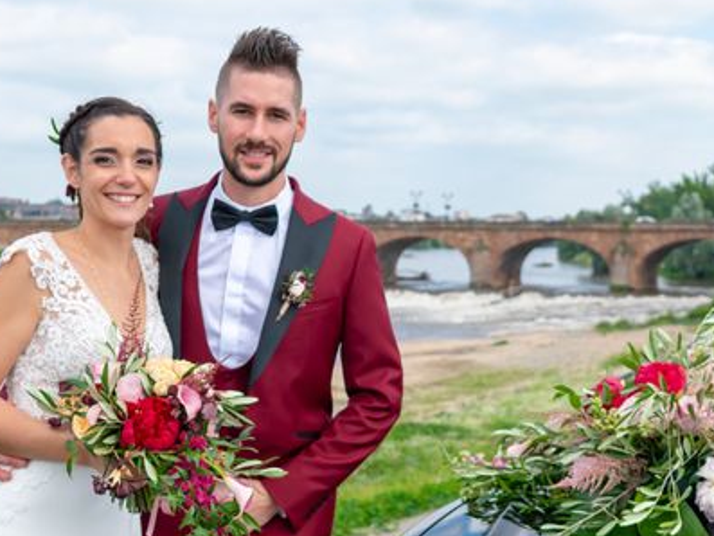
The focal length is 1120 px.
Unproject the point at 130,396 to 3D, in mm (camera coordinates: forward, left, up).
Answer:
(2614, 529, -300)

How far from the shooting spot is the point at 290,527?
3074mm

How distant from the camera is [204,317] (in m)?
3.22

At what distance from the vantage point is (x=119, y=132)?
10.0ft

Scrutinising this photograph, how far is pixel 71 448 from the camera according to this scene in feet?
8.78

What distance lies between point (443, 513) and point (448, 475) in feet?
23.4

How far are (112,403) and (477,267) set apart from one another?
76743 mm

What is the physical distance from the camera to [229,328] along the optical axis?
3207mm

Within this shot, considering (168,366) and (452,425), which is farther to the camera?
(452,425)

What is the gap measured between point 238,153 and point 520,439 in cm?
111

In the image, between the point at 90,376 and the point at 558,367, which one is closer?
the point at 90,376

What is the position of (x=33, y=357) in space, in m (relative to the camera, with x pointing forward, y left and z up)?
(2.97, 0.85, -0.24)

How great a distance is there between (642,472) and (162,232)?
159 cm

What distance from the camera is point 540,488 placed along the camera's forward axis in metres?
2.81

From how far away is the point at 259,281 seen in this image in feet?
10.7

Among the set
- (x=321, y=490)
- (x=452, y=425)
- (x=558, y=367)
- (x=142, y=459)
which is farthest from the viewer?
(x=558, y=367)

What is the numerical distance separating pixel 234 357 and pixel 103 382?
58cm

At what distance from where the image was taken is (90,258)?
10.3 feet

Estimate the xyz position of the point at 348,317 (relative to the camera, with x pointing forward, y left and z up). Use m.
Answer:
(3.27, 0.03, -0.14)

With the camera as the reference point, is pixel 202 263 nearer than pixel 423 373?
Yes

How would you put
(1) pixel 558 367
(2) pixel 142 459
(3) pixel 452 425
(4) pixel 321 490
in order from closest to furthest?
(2) pixel 142 459 → (4) pixel 321 490 → (3) pixel 452 425 → (1) pixel 558 367

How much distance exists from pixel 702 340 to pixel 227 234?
136cm

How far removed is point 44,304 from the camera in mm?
2968
